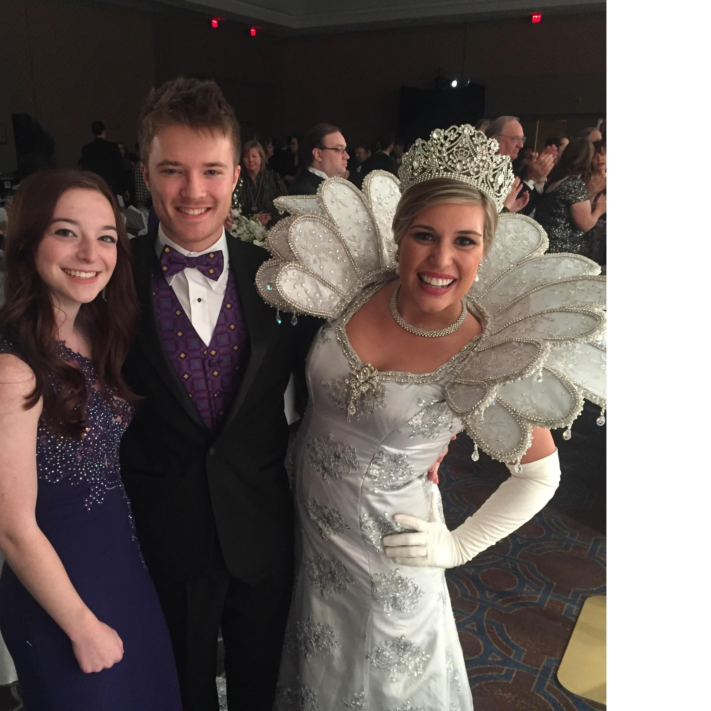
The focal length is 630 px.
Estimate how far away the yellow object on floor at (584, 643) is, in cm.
197.8
